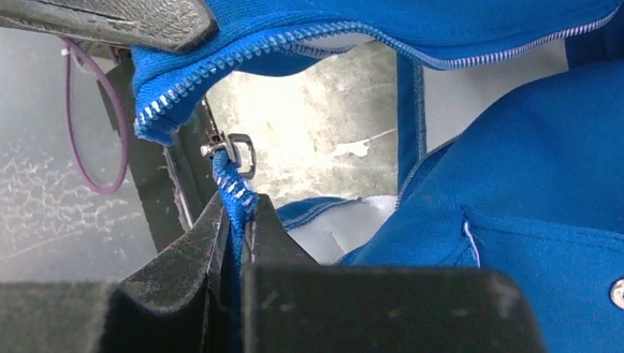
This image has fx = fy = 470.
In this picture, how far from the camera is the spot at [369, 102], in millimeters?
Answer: It's roughly 416 mm from the lens.
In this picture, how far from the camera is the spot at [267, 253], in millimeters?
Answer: It's roughly 90 mm from the lens.
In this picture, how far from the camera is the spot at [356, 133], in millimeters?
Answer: It's roughly 423 mm from the lens.
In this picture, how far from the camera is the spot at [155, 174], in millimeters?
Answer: It's roughly 496 mm from the lens.
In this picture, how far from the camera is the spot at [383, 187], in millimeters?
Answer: It's roughly 417 mm from the lens.
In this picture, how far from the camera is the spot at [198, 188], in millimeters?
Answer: It's roughly 481 mm from the lens.
